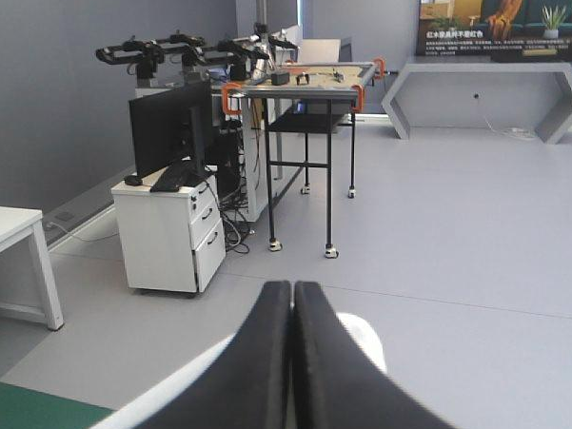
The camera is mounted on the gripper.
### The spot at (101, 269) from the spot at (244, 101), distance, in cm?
126.9

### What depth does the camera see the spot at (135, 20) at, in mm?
3279

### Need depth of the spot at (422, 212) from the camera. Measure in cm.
311.3

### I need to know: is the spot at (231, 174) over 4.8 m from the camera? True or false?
False

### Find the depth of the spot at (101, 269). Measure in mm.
2743

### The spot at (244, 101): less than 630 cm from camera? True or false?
True

